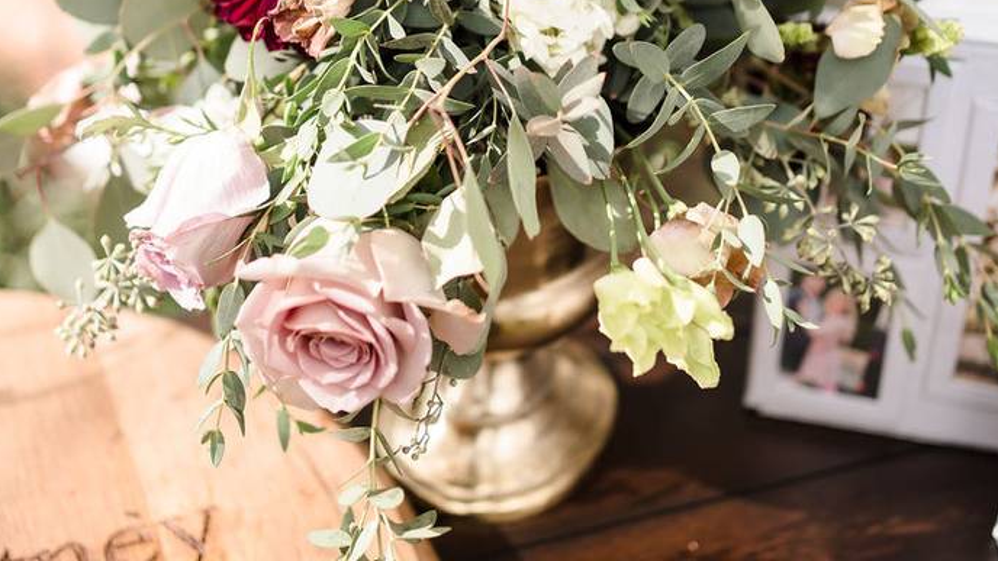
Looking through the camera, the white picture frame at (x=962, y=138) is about 0.75 m away.
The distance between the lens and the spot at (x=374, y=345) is 0.61 m.
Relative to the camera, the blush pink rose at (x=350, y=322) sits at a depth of 0.60 m.
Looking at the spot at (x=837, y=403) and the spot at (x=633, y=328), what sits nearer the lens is the spot at (x=633, y=328).
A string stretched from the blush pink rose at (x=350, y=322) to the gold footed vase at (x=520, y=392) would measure 0.19 m.
